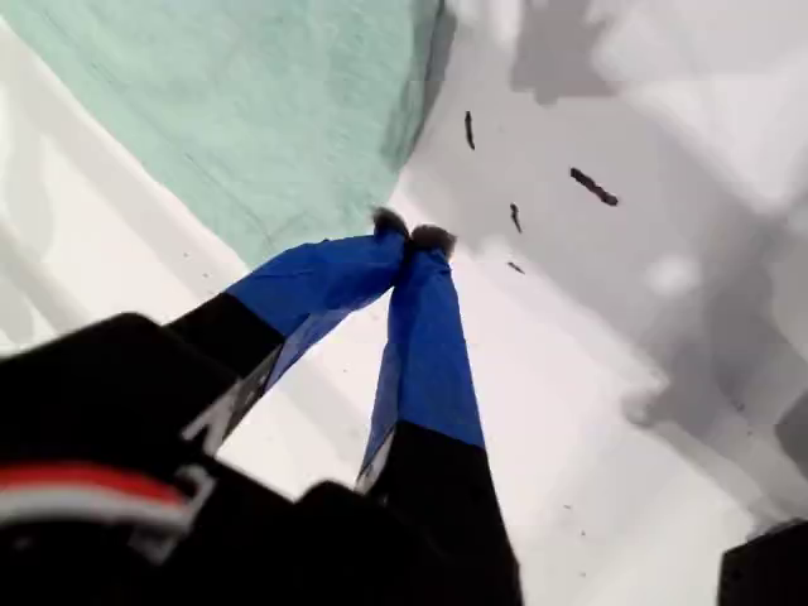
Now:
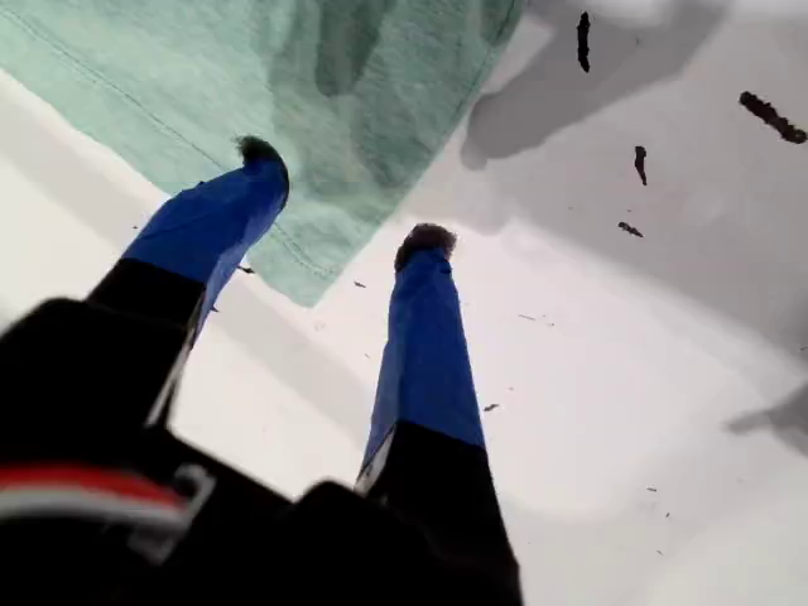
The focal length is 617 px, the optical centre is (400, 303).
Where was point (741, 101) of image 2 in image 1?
[572, 175]
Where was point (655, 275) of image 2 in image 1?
[536, 304]
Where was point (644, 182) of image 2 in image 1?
[519, 230]
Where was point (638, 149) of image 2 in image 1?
[512, 206]
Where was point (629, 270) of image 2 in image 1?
[518, 300]
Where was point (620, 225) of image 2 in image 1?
[508, 264]
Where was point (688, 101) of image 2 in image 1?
[539, 171]
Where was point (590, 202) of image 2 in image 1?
[486, 244]
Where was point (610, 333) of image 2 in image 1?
[512, 353]
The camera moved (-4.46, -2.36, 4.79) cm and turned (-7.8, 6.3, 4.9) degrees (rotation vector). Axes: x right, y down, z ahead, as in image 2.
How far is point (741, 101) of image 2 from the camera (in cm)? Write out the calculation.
Same point in image 1: (572, 175)
Lens distortion: small
With the camera's turn undone = (572, 175) rotated by (7.8, -6.3, -4.9) degrees = (491, 77)
Disparity in x = 491 − 741 = -250 px
Pixels from centre = 491 − 400 = 91 px
Depth = (focal length × move right − pixels from centre × move ahead) ÷ disparity = (617 × (-4.46) − 91 × 4.79) ÷ (-250) = (-2751.82 − 435.89) ÷ (-250) = -3187.71 ÷ (-250) = 12.8 cm
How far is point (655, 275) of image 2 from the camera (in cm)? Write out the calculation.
Same point in image 1: (536, 304)
Lens distortion: small
With the camera's turn undone = (536, 304) rotated by (7.8, -6.3, -4.9) degrees = (463, 212)
Disparity in x = 463 − 655 = -192 px
Pixels from centre = 463 − 400 = 63 px
Depth = (focal length × move right − pixels from centre × move ahead) ÷ disparity = (617 × (-4.46) − 63 × 4.79) ÷ (-192) = (-2751.82 − 301.77) ÷ (-192) = -3053.59 ÷ (-192) = 15.9 cm
